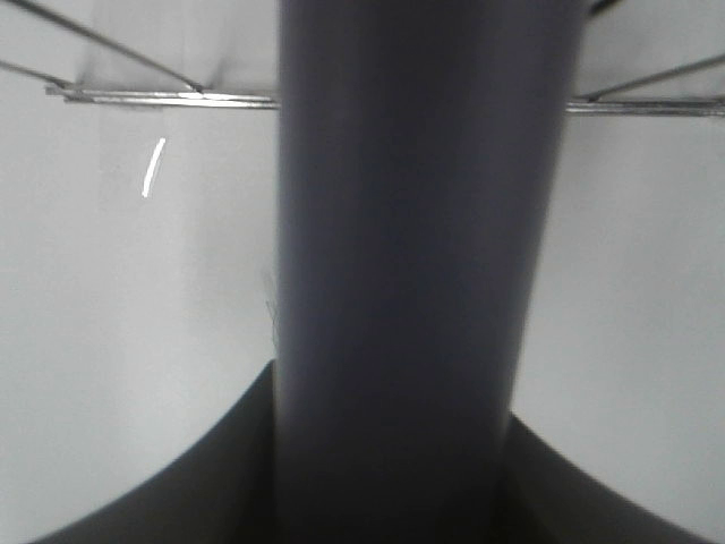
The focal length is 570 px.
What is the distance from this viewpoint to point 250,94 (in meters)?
0.168

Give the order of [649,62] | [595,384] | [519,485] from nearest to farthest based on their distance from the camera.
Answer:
[519,485]
[649,62]
[595,384]

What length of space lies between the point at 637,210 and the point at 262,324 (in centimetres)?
12.3

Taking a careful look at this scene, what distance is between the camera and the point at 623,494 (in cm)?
19.6

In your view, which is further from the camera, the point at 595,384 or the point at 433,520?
the point at 595,384

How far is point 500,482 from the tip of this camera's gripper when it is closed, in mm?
50

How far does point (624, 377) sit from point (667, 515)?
5.5 cm

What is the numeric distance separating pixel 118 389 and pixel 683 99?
197mm

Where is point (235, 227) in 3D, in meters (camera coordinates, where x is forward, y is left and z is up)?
(0.176, 0.040, 0.008)

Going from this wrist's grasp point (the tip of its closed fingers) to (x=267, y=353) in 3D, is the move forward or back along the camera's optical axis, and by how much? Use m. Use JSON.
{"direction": "forward", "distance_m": 0.064}

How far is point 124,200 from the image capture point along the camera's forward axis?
0.174 metres

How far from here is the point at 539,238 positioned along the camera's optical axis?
7.00 inches

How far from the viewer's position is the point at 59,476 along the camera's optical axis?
0.632 ft

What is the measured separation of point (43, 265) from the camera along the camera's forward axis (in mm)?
178

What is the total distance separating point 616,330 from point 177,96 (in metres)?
0.155

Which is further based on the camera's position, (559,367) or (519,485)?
(559,367)

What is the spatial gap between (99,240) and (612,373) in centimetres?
16.9

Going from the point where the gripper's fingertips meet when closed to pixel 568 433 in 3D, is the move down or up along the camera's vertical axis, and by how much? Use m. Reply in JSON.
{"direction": "down", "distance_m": 0.029}

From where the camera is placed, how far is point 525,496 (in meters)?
0.069

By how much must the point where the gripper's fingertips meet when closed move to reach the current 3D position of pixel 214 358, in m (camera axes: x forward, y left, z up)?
(0.064, 0.048, -0.003)

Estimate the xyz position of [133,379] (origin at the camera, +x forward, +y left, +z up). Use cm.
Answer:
(18.6, 7.5, -4.1)

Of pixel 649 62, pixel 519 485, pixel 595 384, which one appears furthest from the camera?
pixel 595 384

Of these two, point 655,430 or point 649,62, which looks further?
point 655,430

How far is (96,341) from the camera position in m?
0.183

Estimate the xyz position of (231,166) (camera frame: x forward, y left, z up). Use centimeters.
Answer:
(17.2, 4.0, 2.6)

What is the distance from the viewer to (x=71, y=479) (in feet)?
0.633
